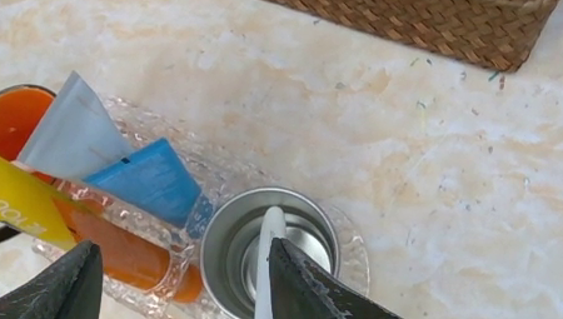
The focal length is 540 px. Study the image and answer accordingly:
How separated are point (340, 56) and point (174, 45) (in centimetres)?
13.6

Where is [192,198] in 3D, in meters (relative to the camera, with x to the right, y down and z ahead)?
(-0.053, 0.023, 0.315)

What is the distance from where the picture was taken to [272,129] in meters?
0.413

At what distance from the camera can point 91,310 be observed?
123 millimetres

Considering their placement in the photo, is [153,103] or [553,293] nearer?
[553,293]

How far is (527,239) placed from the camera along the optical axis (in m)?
0.369

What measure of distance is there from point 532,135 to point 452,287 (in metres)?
0.115

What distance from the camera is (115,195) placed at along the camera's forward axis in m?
0.272

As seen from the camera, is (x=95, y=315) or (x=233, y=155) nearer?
(x=95, y=315)

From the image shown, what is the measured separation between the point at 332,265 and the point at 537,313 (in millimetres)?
133

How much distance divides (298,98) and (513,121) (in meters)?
0.147

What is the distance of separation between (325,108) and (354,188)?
0.064 m

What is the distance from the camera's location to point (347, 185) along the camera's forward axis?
1.290 ft

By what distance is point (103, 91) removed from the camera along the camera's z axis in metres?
0.443

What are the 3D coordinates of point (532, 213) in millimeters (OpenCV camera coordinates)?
(158, 35, 373)

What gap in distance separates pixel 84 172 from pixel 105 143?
0.76 inches

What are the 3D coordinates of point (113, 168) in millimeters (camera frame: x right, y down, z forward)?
(-83, 4, 256)

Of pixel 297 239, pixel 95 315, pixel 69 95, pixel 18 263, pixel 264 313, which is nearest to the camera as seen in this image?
pixel 95 315

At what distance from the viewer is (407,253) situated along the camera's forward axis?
37.5cm

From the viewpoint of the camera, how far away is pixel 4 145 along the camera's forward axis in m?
0.370

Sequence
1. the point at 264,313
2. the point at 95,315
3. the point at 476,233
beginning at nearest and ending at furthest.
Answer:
the point at 95,315, the point at 264,313, the point at 476,233

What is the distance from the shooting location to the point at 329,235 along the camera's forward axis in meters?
0.329

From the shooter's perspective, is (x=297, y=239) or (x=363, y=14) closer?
(x=297, y=239)
